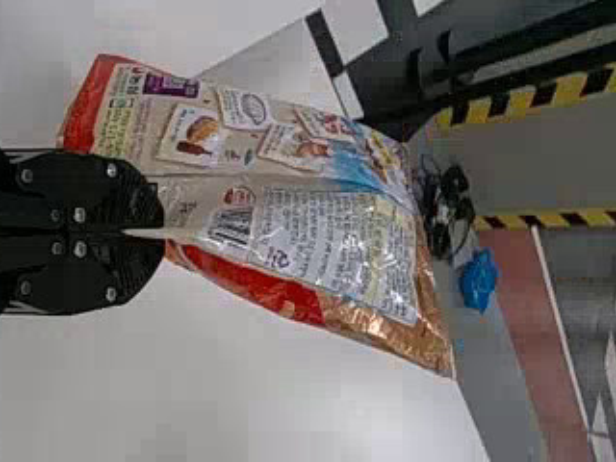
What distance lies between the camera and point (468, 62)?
1.948m

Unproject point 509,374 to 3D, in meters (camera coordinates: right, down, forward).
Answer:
(1.317, 0.943, 2.782)

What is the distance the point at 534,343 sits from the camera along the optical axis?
3.147m

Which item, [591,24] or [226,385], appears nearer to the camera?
[226,385]

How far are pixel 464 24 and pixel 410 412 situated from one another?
253.7 cm

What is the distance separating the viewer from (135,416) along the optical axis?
17.44 inches

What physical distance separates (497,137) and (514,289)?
1277 millimetres

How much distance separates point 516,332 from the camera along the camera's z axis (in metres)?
2.901

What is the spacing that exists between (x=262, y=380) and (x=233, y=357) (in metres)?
0.044

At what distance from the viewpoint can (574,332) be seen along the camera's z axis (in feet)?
12.594

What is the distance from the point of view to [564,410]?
143.60 inches

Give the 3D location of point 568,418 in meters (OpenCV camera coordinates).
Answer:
(2.288, 1.652, 3.736)

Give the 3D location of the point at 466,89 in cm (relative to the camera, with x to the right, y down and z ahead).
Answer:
(47.4, -42.5, 126.3)

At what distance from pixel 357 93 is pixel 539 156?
3.122ft

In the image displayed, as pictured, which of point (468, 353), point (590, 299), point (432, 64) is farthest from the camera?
point (590, 299)

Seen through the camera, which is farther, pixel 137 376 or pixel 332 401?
pixel 332 401

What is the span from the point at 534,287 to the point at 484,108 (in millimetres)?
1730

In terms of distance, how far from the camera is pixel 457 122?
83.45 inches

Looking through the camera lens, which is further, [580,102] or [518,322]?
[518,322]

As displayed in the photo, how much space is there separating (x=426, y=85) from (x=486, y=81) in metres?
0.885

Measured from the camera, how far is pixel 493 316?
8.609 ft

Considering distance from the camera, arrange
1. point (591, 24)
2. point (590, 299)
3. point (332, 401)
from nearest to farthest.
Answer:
point (332, 401)
point (591, 24)
point (590, 299)

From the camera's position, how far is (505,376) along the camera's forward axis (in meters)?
2.729
